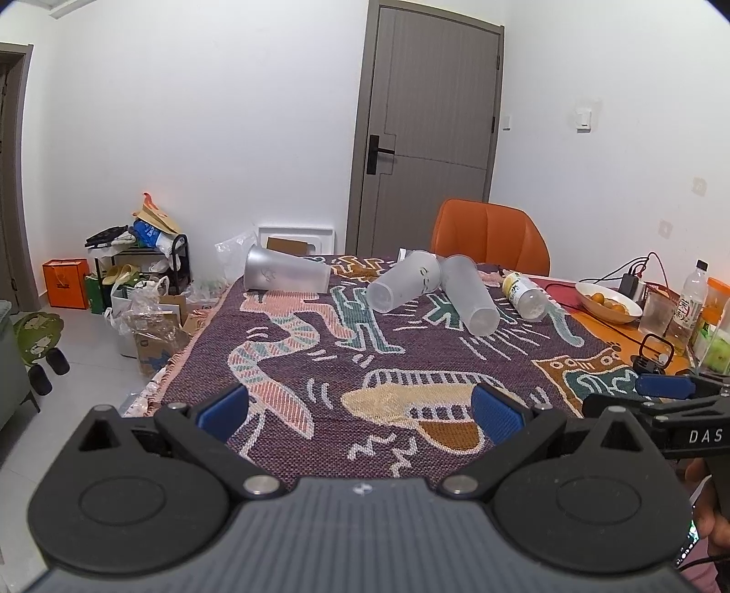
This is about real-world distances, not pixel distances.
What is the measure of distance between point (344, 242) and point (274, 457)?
5.859 ft

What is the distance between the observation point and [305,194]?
185.2cm

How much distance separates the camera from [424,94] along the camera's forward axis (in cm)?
165.7

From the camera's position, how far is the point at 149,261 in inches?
68.88

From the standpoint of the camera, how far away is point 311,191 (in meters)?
1.849

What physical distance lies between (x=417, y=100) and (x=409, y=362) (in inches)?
69.68

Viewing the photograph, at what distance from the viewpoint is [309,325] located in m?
0.497

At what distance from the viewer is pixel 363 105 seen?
1.656 m

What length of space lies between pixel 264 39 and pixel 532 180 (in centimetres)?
165.1

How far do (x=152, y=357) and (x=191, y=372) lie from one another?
111.3 cm

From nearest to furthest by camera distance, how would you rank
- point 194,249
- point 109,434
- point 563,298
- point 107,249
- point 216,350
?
point 109,434
point 216,350
point 563,298
point 107,249
point 194,249

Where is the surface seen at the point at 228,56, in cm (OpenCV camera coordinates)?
(-75.4, -140.2, 143.2)

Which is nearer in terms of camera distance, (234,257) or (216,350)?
(216,350)

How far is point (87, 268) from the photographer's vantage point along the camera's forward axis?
68.60 inches

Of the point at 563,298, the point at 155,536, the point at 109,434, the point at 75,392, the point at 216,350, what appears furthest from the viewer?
the point at 75,392

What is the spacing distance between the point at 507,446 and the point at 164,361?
147.9 cm

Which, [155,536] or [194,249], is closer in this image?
[155,536]

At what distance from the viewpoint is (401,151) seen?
1.794 meters

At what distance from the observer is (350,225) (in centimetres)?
194.3

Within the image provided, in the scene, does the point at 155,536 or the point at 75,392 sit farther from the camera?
the point at 75,392

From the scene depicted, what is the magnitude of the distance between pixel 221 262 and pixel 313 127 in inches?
35.79

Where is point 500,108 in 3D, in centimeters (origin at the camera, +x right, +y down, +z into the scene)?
(84.8, -119.7, 170.7)

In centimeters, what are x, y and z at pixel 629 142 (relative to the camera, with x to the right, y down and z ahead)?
(94.8, -57.4, 81.6)
